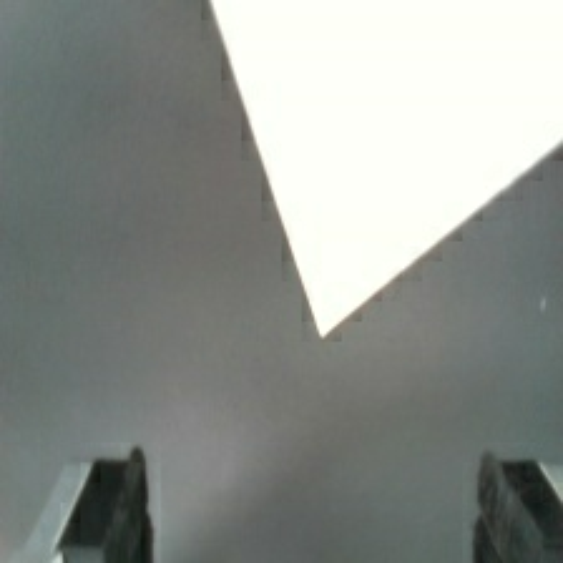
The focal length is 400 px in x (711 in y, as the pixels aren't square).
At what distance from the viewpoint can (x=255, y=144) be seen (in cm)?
11.9

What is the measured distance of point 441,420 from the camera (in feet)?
0.506

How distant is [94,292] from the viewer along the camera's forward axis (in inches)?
5.02

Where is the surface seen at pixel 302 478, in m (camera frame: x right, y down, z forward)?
(0.007, 0.045, 0.157)

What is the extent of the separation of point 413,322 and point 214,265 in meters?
0.070

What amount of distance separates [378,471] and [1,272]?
137 millimetres

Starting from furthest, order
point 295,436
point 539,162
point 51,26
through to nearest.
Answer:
1. point 295,436
2. point 539,162
3. point 51,26

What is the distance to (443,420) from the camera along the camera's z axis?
154 mm

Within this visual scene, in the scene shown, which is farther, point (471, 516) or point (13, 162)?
point (471, 516)

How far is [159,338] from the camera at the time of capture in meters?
0.134

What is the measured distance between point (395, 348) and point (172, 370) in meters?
0.079

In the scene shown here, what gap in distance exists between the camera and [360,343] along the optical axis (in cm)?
14.1

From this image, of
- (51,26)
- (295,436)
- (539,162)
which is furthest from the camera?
(295,436)

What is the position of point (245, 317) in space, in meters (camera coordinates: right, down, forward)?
(-0.014, 0.008, 0.134)

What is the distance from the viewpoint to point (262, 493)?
0.516 ft

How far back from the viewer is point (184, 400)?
0.142 meters

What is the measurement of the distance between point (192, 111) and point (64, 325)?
5.9 centimetres

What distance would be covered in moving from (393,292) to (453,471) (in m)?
0.058

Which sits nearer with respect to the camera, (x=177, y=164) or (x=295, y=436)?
(x=177, y=164)

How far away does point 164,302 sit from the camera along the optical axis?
0.428ft

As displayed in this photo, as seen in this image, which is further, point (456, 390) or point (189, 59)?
point (456, 390)

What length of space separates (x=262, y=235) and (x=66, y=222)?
0.059 meters

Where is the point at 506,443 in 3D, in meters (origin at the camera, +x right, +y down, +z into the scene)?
(0.089, 0.038, 0.160)
